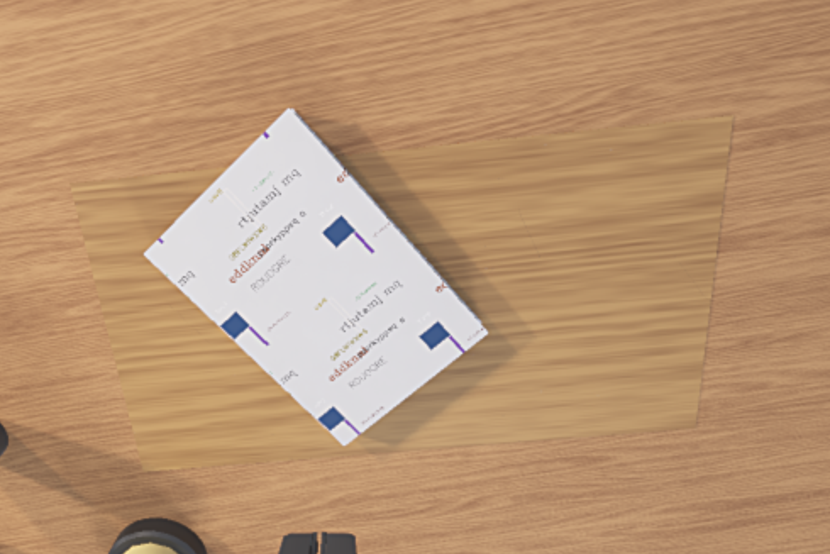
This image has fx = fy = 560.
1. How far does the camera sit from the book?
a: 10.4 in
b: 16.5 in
b: 16.5 in
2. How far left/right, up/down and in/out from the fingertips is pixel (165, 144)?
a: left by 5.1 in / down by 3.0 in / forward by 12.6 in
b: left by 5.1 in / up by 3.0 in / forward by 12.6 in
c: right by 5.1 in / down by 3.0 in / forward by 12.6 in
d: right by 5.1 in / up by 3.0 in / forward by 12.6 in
b: left by 5.1 in / up by 3.0 in / forward by 12.6 in
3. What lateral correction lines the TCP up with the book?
left by 0.8 in
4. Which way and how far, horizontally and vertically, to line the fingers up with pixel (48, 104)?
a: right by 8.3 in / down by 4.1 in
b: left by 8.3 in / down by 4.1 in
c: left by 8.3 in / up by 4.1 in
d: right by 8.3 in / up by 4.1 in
c: left by 8.3 in / up by 4.1 in
